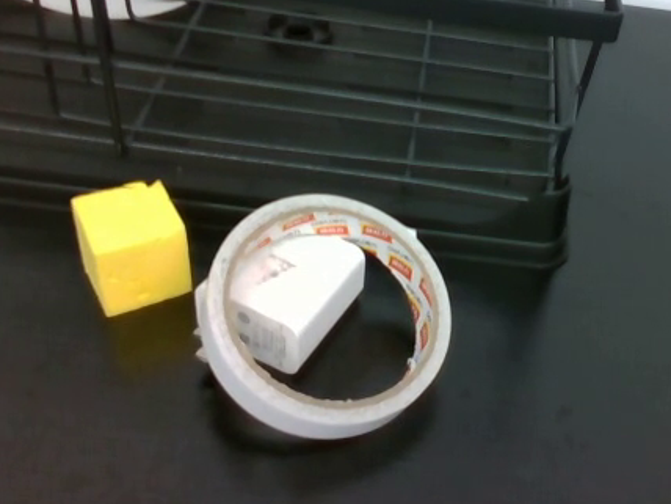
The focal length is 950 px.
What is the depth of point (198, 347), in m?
0.388
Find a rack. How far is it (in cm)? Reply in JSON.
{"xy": [381, 57], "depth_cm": 54.9}
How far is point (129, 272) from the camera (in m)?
0.391
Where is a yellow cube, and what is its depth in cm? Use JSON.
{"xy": [130, 226], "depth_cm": 39.0}
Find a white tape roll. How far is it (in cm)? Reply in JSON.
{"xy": [301, 415], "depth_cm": 34.3}
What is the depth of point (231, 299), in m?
0.372
